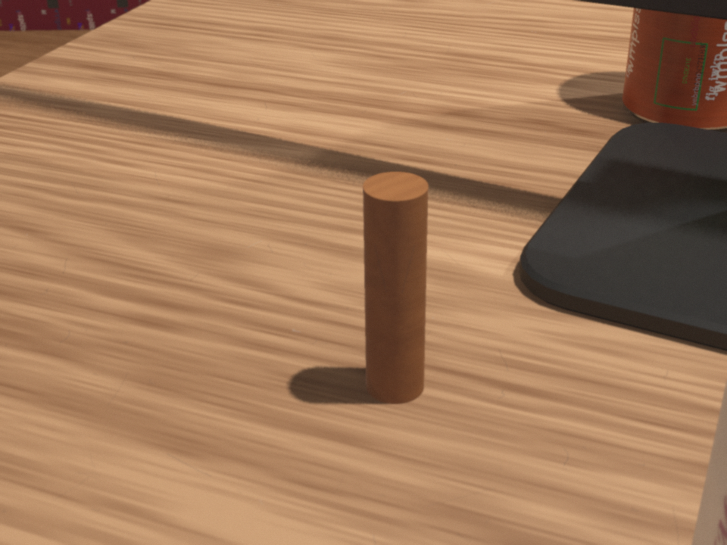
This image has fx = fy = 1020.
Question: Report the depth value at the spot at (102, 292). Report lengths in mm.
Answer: around 389 mm

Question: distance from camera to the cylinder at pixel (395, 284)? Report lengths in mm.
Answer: around 305 mm

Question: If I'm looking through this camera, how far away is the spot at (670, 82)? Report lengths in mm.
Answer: around 496 mm

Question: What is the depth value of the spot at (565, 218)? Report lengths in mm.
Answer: around 414 mm

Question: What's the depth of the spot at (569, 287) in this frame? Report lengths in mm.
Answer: around 369 mm

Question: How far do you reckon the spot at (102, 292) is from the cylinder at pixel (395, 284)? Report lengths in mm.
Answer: around 138 mm

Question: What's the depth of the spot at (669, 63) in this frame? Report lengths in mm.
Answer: around 492 mm

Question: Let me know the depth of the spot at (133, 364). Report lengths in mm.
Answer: around 349 mm

